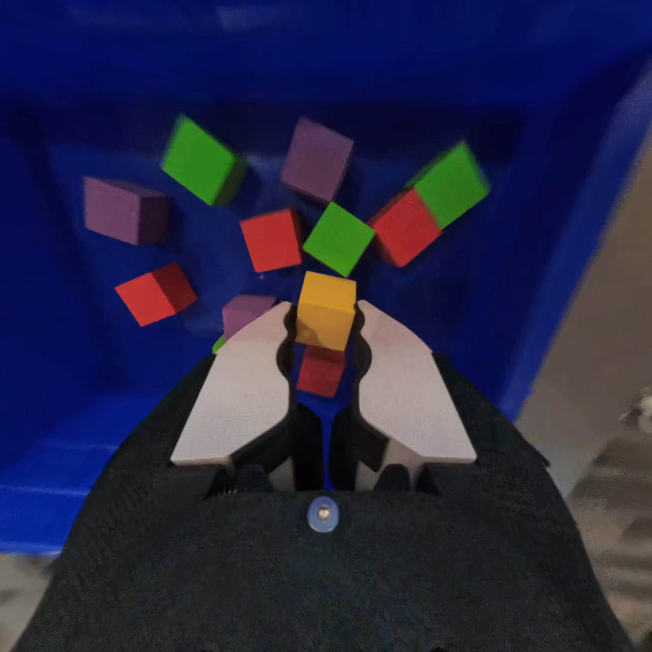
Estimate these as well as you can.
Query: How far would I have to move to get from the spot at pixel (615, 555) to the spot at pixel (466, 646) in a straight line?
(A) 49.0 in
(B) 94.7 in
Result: (B) 94.7 in
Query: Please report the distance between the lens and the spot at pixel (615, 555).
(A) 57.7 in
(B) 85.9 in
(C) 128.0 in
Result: (A) 57.7 in
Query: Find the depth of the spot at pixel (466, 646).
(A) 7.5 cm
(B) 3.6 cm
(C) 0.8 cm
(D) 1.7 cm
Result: (B) 3.6 cm
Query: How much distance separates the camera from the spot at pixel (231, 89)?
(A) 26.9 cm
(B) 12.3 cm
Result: (B) 12.3 cm
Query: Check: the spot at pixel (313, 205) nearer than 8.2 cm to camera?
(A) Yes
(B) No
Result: (B) No
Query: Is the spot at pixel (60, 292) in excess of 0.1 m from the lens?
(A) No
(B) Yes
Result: (B) Yes
